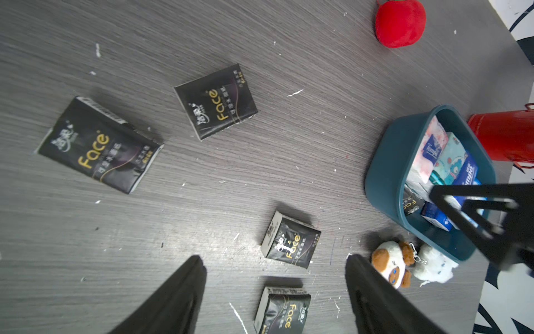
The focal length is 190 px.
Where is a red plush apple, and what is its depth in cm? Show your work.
Position in the image: (401, 15)
Edges: (375, 23), (425, 23)
Apparent span = 425 - 375 = 50 px
Physical span ≈ 6.4 cm
Depth = focal length × physical span / apparent span = 190 × 6.4 / 50 = 24.3 cm
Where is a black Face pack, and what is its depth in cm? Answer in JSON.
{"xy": [91, 140], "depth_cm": 13.9}
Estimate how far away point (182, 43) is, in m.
0.17
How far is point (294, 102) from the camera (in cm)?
22.6
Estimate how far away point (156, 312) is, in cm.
6.3
